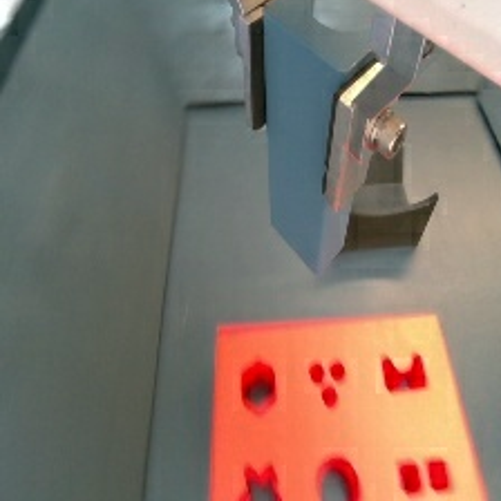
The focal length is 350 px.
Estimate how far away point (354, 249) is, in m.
0.459
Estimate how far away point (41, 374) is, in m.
0.295
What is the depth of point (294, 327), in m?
0.358
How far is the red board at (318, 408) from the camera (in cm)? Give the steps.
True span ≈ 22.9 cm
Opposite edges: (215, 408), (461, 408)
Apparent span = 461 − 215 = 246 px
Distance = focal length × true span ÷ apparent span = 350 × 22.9 ÷ 246 = 32.6 cm
